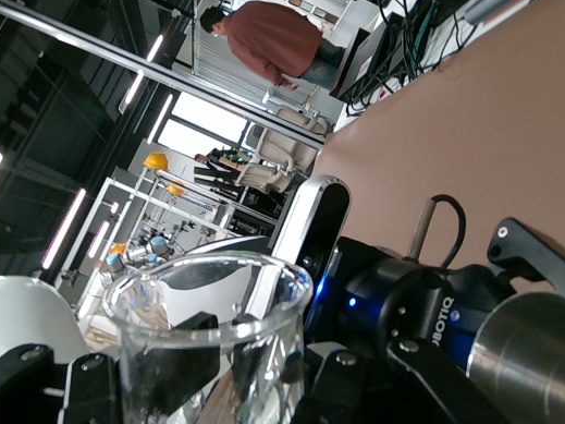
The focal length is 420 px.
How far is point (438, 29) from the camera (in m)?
0.85
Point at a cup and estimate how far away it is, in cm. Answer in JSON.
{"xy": [211, 344], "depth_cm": 9.3}
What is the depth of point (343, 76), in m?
1.30
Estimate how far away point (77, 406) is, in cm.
8.9
